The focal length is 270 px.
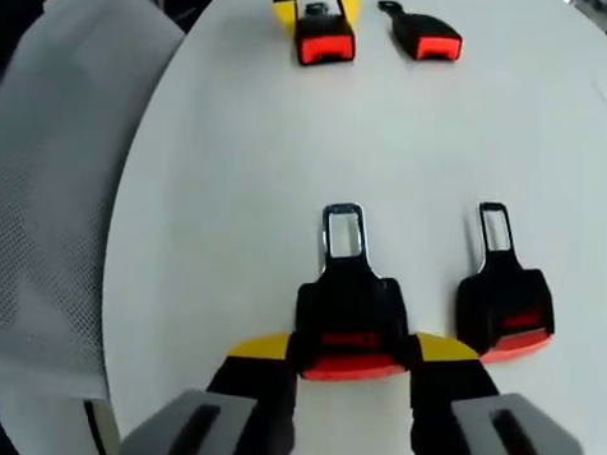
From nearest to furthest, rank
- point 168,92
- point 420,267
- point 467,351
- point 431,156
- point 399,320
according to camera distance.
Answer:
point 467,351, point 399,320, point 420,267, point 431,156, point 168,92

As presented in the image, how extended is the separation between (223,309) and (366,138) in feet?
0.47

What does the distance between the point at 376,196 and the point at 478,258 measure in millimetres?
72

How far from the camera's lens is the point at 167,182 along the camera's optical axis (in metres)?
0.19

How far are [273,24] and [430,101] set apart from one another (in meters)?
0.22

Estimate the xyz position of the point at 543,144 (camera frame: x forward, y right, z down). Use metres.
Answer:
(0.149, 0.198, -0.069)

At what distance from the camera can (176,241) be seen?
0.545 ft

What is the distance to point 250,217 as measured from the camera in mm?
163

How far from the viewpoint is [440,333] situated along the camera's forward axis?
0.398 ft

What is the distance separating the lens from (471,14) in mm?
237

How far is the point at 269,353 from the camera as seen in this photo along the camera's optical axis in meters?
0.09

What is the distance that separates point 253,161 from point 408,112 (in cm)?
11.9

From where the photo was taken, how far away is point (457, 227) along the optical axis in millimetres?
140

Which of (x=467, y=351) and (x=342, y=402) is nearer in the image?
(x=467, y=351)

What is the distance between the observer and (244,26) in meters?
0.27

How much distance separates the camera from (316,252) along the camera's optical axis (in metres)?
0.15

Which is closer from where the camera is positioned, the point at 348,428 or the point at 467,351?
the point at 467,351

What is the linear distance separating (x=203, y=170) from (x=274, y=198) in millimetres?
63

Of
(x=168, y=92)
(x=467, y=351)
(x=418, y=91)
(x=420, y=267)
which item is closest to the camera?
(x=467, y=351)

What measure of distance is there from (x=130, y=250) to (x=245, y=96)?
154 mm

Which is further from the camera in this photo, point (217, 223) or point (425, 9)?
point (425, 9)

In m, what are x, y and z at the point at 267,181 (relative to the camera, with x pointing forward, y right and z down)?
(0.171, -0.024, -0.029)

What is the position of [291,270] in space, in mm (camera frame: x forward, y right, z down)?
(147, -7, 24)
